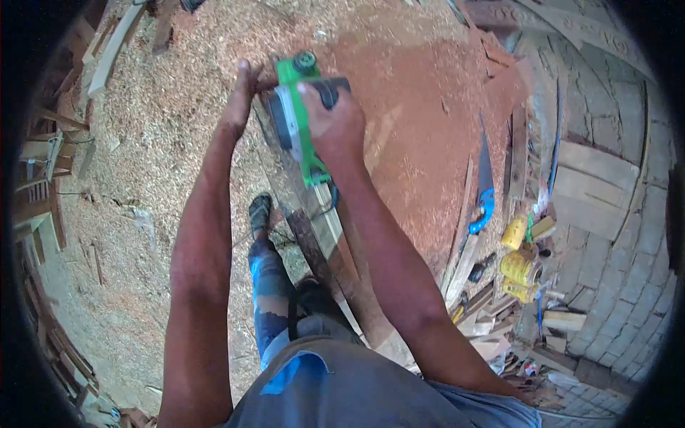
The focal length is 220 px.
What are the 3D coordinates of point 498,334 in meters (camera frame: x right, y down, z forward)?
(1.073, 0.828, 1.137)

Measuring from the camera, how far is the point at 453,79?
0.490m

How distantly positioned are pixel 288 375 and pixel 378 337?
52.4cm

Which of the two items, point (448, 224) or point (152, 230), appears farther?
point (152, 230)

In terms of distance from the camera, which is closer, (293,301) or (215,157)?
(215,157)

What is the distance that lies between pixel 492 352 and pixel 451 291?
1.177 m

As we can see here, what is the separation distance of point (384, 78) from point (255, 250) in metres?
0.754

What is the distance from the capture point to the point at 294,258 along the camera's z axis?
123.7cm

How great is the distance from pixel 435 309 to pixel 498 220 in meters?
0.655

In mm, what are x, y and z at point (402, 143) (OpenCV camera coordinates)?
(140, -198, 537)

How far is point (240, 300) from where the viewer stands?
1.147m

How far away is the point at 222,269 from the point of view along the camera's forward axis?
10.13 inches

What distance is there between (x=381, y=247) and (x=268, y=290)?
0.457 m

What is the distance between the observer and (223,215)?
285mm

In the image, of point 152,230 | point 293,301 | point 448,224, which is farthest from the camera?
point 152,230

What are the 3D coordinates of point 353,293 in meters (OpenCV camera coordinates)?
(0.012, 0.205, 0.586)

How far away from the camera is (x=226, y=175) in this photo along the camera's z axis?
0.300 m

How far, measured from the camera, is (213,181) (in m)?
0.267

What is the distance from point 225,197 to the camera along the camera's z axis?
29.4 centimetres

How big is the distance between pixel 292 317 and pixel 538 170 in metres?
1.094

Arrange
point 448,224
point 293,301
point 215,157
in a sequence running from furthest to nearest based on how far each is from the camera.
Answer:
point 448,224
point 293,301
point 215,157

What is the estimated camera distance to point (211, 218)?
25.9cm
